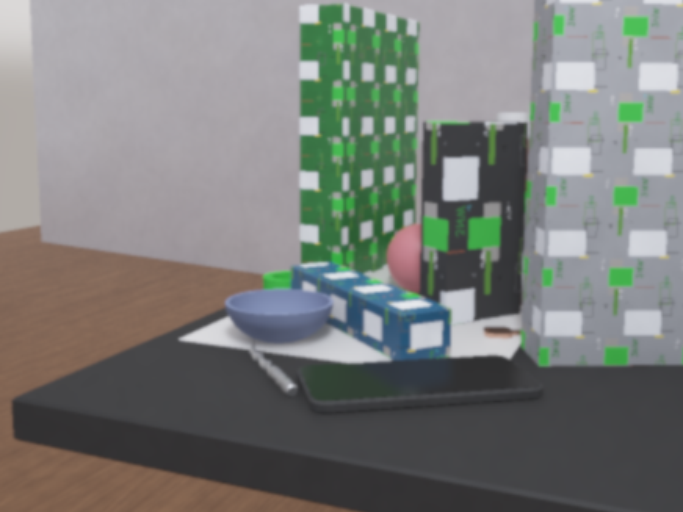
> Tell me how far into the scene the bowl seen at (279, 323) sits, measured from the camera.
about 0.614 meters
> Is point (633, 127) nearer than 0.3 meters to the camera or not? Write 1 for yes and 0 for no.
0
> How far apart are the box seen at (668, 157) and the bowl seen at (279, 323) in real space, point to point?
about 0.305 meters
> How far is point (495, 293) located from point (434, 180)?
about 0.117 meters
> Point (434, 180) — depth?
about 0.687 meters
